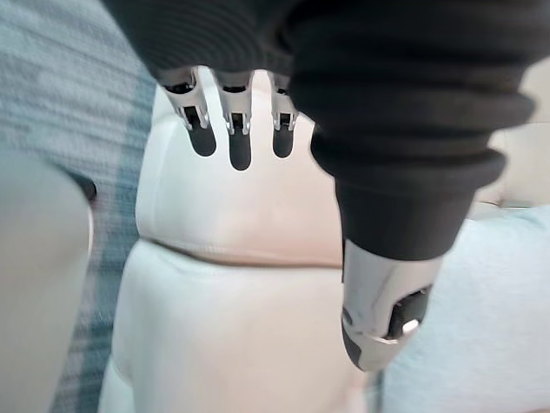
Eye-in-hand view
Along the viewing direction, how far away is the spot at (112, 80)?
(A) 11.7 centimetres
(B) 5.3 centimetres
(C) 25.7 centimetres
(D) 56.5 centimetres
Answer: (D)
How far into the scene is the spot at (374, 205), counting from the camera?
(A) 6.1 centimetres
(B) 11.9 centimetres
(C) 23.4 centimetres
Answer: (A)
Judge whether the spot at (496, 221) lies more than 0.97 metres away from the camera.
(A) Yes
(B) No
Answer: (B)
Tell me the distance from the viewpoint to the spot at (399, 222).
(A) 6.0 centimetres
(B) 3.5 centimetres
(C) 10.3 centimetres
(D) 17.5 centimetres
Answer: (A)
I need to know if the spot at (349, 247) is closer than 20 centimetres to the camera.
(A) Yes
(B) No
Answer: (A)
